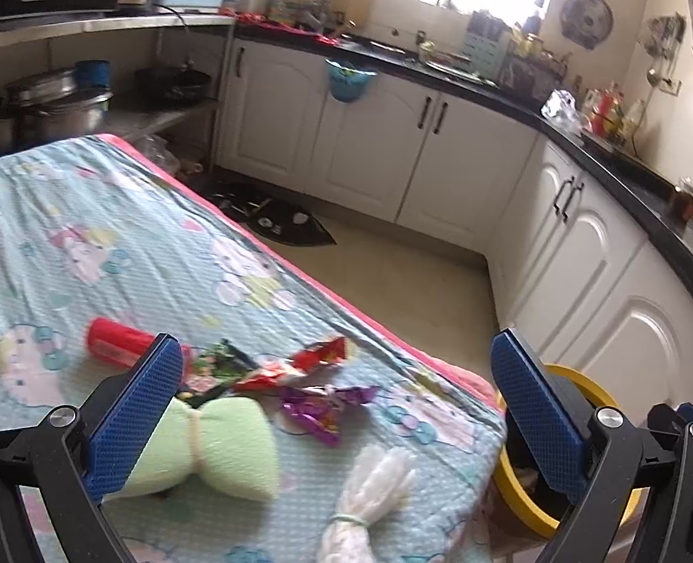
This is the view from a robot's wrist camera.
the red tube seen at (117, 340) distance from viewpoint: 0.261 m
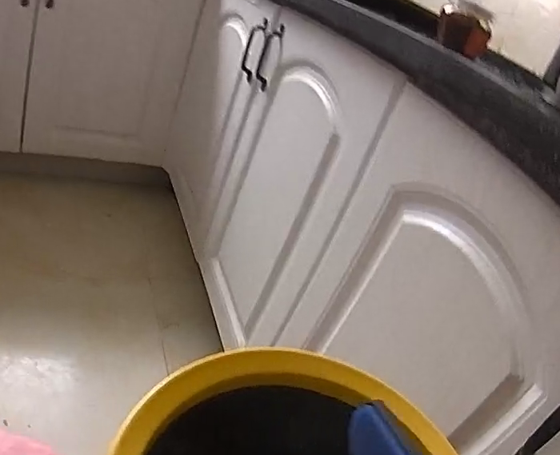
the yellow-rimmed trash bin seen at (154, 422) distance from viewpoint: 0.266 m
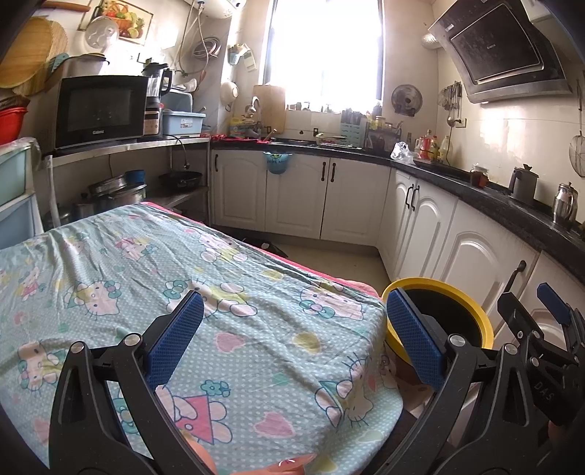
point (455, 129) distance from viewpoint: 1.300 m
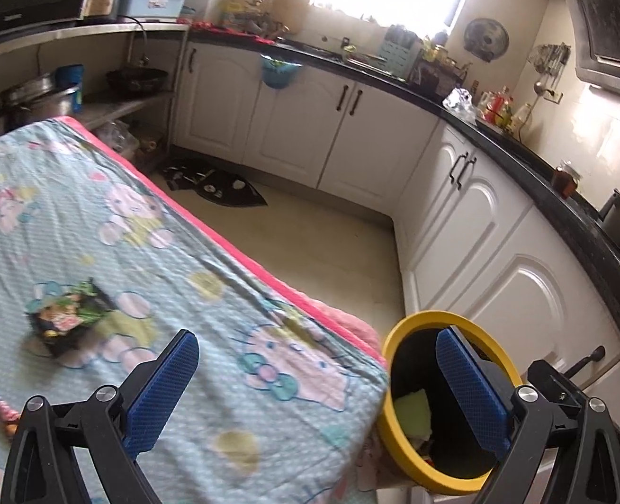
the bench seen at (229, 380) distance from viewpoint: 0.199 m
